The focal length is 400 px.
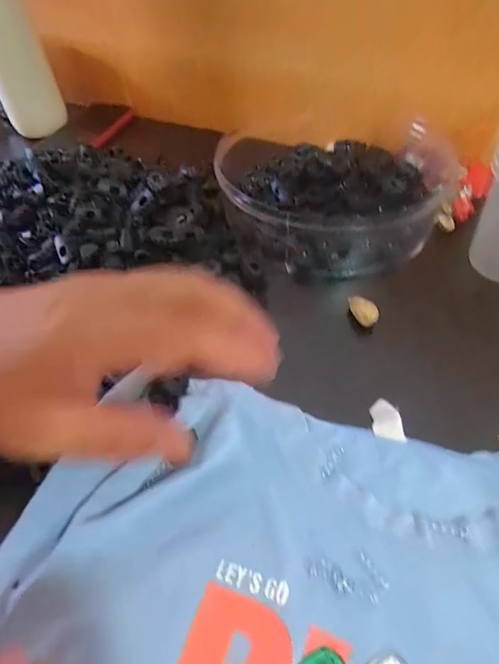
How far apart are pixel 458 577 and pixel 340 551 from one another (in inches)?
2.10

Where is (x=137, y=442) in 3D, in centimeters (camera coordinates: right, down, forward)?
(-4.3, 4.2, 15.3)

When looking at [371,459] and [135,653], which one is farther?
[371,459]

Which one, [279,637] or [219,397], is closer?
[279,637]

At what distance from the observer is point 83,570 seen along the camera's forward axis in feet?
0.62

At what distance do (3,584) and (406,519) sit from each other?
0.20 metres

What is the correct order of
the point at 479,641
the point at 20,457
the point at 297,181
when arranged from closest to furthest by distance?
1. the point at 20,457
2. the point at 479,641
3. the point at 297,181

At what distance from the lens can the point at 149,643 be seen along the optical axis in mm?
175

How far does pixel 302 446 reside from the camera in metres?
0.22

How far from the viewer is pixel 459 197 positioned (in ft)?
1.19

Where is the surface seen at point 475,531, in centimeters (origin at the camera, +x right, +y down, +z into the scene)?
(11.2, 9.8, 19.7)

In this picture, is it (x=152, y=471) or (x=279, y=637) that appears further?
(x=152, y=471)

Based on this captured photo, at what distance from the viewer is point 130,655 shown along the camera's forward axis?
0.566 feet

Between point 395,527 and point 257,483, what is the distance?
0.07m

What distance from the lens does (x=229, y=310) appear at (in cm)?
16.8

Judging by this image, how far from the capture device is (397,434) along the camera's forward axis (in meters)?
0.22

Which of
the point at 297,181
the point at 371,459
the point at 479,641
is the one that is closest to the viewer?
the point at 479,641

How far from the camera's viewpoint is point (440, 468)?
0.21 m

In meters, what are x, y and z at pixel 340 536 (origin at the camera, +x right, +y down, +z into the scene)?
(0.045, 0.101, 0.197)

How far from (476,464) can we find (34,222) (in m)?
0.34

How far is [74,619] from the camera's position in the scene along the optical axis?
17.9cm

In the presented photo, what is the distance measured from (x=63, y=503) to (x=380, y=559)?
0.524ft

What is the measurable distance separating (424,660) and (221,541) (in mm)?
98
